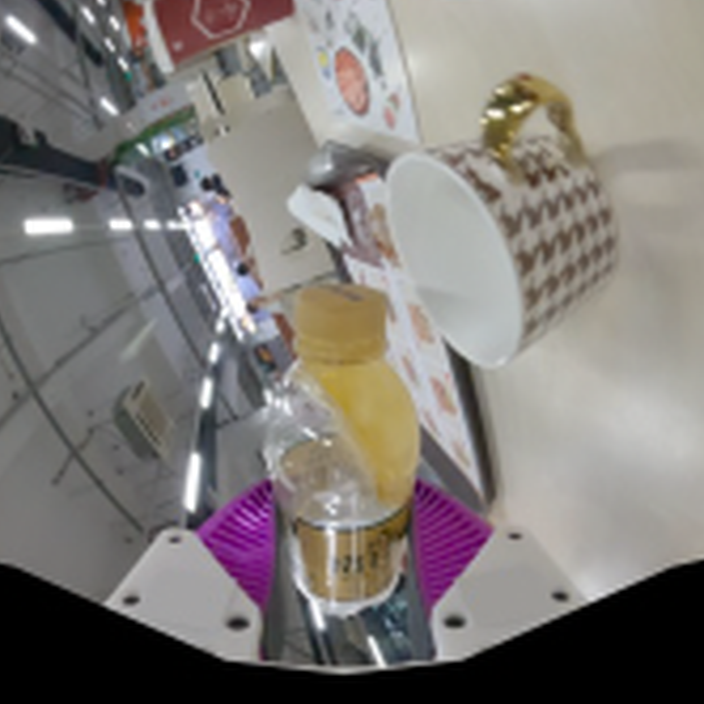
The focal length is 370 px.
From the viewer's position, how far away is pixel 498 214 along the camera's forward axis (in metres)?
0.083

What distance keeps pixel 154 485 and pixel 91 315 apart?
8.479ft

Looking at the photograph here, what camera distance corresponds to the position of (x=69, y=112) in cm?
395.9

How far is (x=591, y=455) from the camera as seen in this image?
0.553 ft

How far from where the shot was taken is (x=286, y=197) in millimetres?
623

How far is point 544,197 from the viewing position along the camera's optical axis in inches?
3.45

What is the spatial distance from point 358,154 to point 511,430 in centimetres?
23.6

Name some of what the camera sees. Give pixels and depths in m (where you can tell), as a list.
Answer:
- table [672, 354]
- patterned mug [515, 239]: 0.084 m
- bottle [337, 460]: 0.103 m
- glass [341, 324]

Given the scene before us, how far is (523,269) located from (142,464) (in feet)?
17.686

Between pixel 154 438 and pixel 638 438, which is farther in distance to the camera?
pixel 154 438

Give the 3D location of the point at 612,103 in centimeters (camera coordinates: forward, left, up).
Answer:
(7.0, -8.1, 7.5)

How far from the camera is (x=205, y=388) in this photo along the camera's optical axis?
6.332 m

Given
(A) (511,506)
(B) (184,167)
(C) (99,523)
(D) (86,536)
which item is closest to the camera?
(A) (511,506)

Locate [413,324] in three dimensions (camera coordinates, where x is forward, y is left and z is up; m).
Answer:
(0.349, -0.059, 0.026)

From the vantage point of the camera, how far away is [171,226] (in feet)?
22.775

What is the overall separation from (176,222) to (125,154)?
205.2cm

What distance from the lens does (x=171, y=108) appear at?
4.735 m

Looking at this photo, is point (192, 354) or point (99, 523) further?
point (192, 354)
